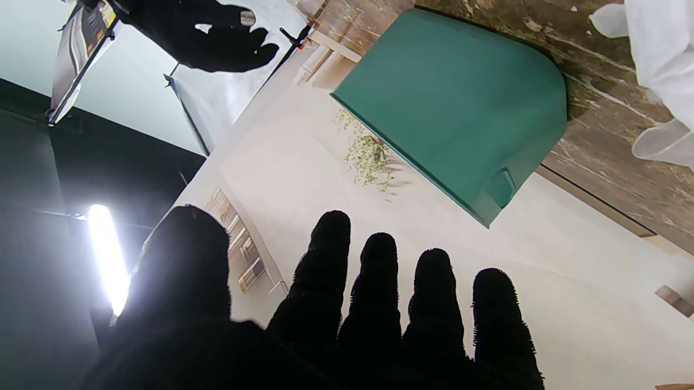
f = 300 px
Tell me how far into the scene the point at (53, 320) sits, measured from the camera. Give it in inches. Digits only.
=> 80.0
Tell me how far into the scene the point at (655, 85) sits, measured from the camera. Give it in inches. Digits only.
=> 5.5
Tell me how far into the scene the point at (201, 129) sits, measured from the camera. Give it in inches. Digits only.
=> 83.5
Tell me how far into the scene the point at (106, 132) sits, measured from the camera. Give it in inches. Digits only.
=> 110.8
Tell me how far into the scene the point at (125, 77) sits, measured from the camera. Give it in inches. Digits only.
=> 92.3
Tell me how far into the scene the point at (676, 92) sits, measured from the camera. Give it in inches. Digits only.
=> 5.4
